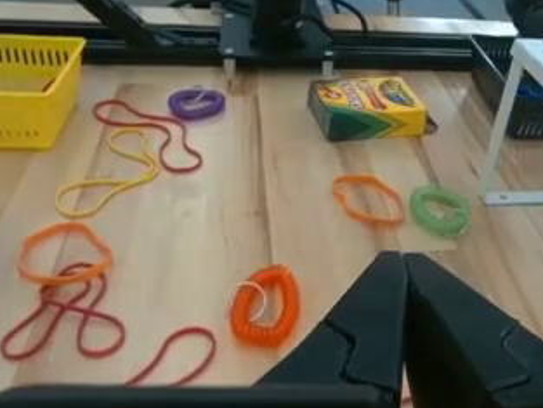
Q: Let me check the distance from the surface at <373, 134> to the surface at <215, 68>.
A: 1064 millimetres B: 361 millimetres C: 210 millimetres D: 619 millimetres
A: C
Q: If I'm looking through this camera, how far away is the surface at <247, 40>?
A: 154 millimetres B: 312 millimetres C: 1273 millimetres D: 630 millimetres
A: D
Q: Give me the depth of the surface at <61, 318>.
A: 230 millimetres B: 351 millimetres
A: B
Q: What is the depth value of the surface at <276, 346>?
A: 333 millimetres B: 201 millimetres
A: A
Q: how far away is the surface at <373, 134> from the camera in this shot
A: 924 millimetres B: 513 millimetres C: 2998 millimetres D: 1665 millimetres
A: B
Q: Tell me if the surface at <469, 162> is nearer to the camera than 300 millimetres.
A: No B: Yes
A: A
